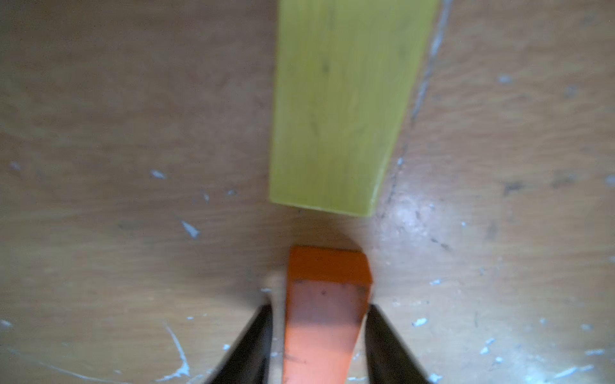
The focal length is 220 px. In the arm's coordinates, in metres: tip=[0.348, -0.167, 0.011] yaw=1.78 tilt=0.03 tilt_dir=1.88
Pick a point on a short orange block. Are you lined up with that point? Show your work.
Short orange block: pixel (327, 300)
Where the gripper would land: (314, 316)
Error right in the picture ≈ 0.004 m
Error up in the picture ≈ 0.025 m
Picture right, in the arm's axes = (cos(yaw), sin(yaw)) = (cos(1.78), sin(1.78)) = (-0.208, 0.978)
Picture up, in the arm's axes = (-sin(yaw), cos(yaw)) = (-0.978, -0.208)
Move = error right · picture right + error up · picture up = 0.004 · (-0.208, 0.978) + 0.025 · (-0.978, -0.208) = (-0.025, -0.001) m
Target = tip + move = (0.348, -0.167) + (-0.025, -0.001) = (0.323, -0.168) m
Length of the move = √((-0.025)² + (-0.001)²) = 0.025 m
Lined up (within 0.02 m)? 0.025 ≥ 0.02, so no
